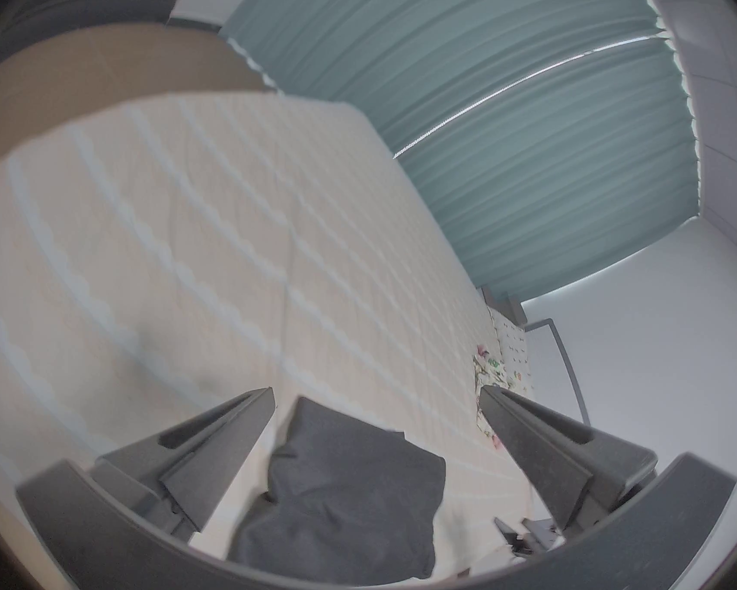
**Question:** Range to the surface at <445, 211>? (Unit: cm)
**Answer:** 152.2

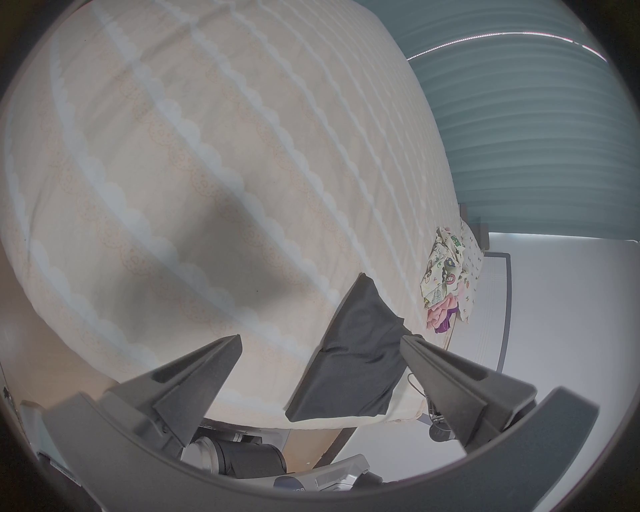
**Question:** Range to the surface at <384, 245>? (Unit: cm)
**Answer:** 29.2

